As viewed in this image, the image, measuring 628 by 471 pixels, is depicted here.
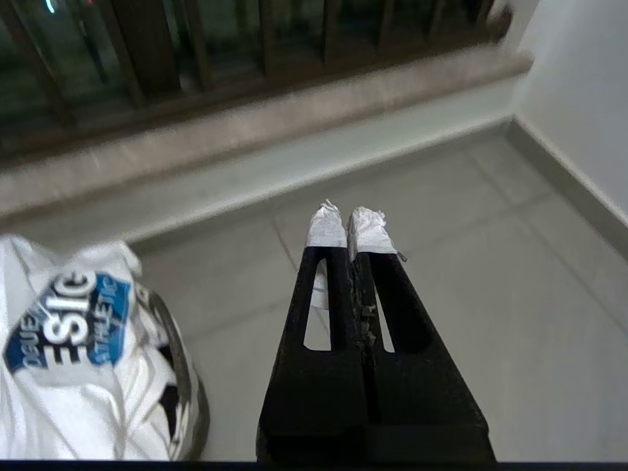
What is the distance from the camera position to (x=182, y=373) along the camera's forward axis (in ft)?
1.645

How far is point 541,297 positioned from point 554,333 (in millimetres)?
85

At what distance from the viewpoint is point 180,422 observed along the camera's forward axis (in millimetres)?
487

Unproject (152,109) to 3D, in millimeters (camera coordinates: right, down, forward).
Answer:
(-295, -231, 775)

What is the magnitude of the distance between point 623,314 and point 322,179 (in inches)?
28.75

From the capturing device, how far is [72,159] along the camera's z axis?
0.765 metres

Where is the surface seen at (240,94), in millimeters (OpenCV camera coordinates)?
(-141, -273, 817)

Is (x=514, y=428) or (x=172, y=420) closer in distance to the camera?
(x=172, y=420)

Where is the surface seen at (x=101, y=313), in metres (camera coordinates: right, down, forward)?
(-0.249, 0.091, 0.496)

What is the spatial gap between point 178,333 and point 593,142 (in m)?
0.999

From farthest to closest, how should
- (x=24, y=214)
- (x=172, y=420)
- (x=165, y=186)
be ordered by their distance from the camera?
1. (x=165, y=186)
2. (x=24, y=214)
3. (x=172, y=420)

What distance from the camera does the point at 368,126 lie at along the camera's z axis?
3.146ft

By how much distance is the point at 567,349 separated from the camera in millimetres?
879

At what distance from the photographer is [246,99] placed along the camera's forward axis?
0.836 m

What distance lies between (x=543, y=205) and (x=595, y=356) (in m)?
0.393

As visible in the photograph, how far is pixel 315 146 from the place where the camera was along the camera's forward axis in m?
0.936

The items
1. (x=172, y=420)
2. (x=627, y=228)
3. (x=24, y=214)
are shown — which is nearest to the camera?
(x=172, y=420)

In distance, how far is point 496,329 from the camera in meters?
0.896

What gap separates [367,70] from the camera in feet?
2.949

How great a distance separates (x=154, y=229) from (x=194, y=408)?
49.5 centimetres

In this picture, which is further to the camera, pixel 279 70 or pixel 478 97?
pixel 478 97

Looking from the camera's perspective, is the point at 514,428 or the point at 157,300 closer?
the point at 157,300

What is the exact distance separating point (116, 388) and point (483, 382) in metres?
0.672
